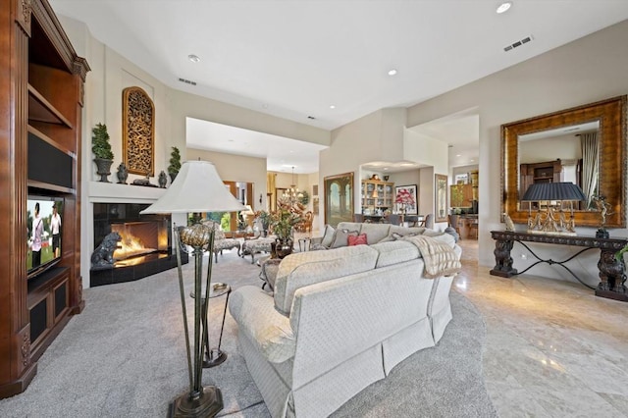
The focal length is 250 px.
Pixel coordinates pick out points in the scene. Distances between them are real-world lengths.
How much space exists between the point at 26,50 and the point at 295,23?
2.90 metres

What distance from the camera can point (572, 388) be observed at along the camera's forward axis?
5.44ft

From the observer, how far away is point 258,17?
133 inches

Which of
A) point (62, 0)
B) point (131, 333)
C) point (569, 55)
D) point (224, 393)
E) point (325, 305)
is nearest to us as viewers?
point (325, 305)

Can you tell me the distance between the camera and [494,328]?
2.46 metres

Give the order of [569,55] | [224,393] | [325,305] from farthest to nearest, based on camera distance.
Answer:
[569,55] → [224,393] → [325,305]

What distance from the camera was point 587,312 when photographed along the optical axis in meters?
2.82

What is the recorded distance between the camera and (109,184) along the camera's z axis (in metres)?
3.93

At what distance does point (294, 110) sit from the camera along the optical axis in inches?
263

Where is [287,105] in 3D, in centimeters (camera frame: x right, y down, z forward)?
(-67, -266, 638)

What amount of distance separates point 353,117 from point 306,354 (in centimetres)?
699

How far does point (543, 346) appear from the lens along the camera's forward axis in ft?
7.00

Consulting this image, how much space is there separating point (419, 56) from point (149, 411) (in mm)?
5494

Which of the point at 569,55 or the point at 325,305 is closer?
the point at 325,305

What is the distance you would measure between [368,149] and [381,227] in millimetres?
3455

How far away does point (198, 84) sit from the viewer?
5.30m

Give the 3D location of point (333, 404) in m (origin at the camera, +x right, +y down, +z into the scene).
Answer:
(0.11, 1.12, 1.42)

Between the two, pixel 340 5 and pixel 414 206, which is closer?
pixel 340 5

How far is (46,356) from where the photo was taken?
6.55ft

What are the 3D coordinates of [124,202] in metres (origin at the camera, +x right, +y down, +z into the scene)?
(-3.24, -0.11, 4.23)

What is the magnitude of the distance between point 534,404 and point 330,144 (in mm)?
7690

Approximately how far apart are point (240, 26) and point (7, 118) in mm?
2971

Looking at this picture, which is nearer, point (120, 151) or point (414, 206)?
point (120, 151)
